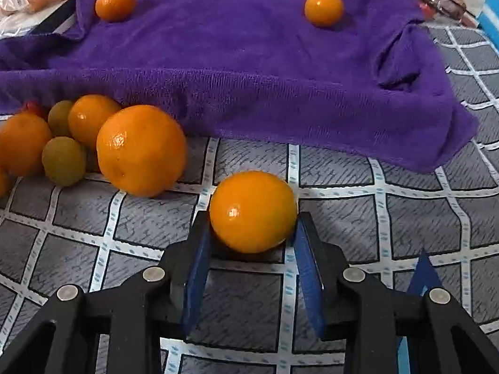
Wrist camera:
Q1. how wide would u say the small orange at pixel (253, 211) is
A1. It's about 3.4 cm across.

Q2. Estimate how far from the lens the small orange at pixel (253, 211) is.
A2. About 10.0 cm from the camera.

